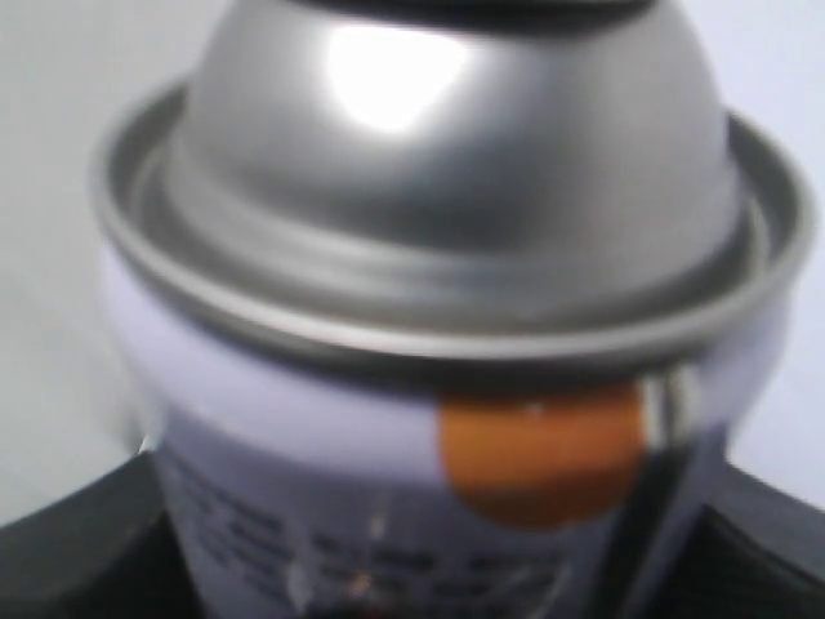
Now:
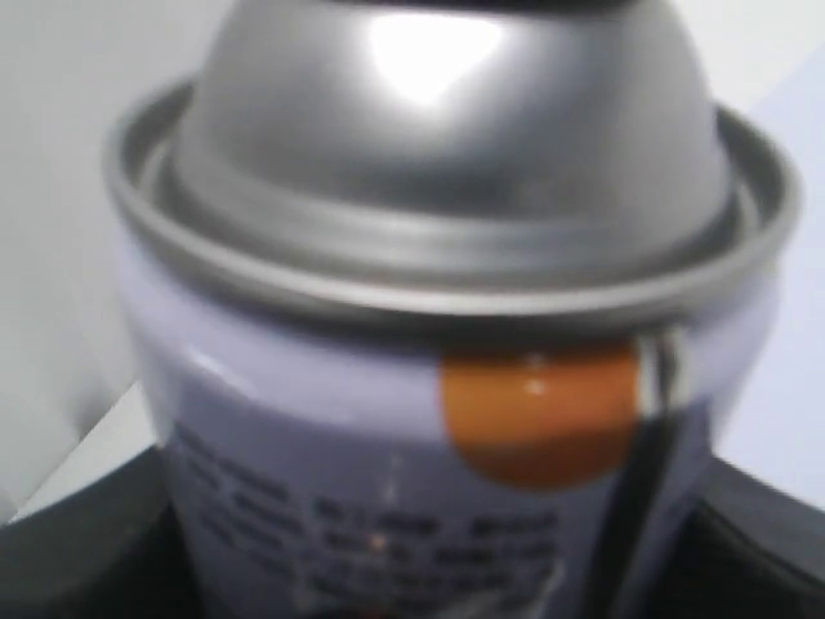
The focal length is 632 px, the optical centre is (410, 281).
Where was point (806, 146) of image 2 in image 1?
out of view
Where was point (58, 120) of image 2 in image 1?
out of view
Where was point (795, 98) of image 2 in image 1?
out of view
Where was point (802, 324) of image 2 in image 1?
[804, 145]
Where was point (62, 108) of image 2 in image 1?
out of view
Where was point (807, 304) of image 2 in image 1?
[806, 119]
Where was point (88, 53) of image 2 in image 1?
out of view
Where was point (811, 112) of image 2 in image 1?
out of view
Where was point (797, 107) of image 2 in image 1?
out of view
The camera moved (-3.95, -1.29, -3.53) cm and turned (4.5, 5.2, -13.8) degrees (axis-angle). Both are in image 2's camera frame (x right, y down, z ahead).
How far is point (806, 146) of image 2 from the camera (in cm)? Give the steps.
Match in image 1: out of view, so can't triangulate
Depth: about 23.5 cm
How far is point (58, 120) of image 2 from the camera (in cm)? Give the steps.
Match in image 1: out of view, so can't triangulate
Depth: about 35.4 cm
